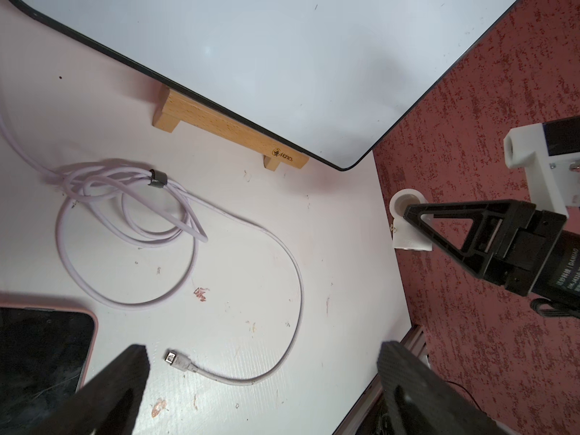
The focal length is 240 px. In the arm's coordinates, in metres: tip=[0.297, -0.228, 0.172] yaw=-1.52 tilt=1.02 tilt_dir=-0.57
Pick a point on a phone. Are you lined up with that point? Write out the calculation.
Phone: pixel (9, 366)
Going straight down, the gripper lands at: (133, 323)
Gap right in the picture ≈ -0.071 m
Gap up in the picture ≈ -0.018 m
Picture right, in the arm's axes = (cos(yaw), sin(yaw)) = (cos(-1.52), sin(-1.52)) = (0.051, -0.999)
Picture up, in the arm's axes = (-sin(yaw), cos(yaw)) = (0.999, 0.051)
Move = gap right · picture right + gap up · picture up = -0.071 · (0.051, -0.999) + (-0.018) · (0.999, 0.051) = (-0.022, 0.070) m
Target = tip + move = (0.297, -0.228) + (-0.022, 0.070) = (0.275, -0.158) m
Length of the move = √((-0.022)² + 0.070²) = 0.073 m
Lined up (within 0.02 m)? 0.073 ≥ 0.02, so no
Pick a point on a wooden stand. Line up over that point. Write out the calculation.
Wooden stand: pixel (178, 107)
Going straight down, the gripper lands at: (133, 323)
Gap right in the picture ≈ -0.004 m
Gap up in the picture ≈ 0.169 m
Picture right, in the arm's axes = (cos(yaw), sin(yaw)) = (cos(-1.52), sin(-1.52)) = (0.051, -0.999)
Picture up, in the arm's axes = (-sin(yaw), cos(yaw)) = (0.999, 0.051)
Move = gap right · picture right + gap up · picture up = -0.004 · (0.051, -0.999) + 0.169 · (0.999, 0.051) = (0.169, 0.013) m
Target = tip + move = (0.297, -0.228) + (0.169, 0.013) = (0.466, -0.215) m
Length of the move = √(0.169² + 0.013²) = 0.169 m
Lined up before the move (within 0.02 m)? 0.169 ≥ 0.02, so no
